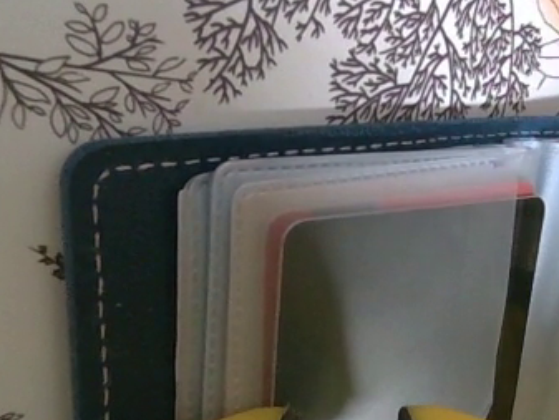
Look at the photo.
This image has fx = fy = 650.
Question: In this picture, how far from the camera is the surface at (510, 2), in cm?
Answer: 10.9 centimeters from the camera.

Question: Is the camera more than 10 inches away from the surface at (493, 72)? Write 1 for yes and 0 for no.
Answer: 0

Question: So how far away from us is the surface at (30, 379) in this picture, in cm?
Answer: It's 8.2 centimeters away.

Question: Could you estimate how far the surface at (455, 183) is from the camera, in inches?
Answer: 4.0 inches or so.

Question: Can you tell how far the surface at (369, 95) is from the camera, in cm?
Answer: Roughly 9.8 centimeters from the viewpoint.

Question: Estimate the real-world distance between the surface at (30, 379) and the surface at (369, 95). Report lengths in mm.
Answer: Looks like 60 millimeters.

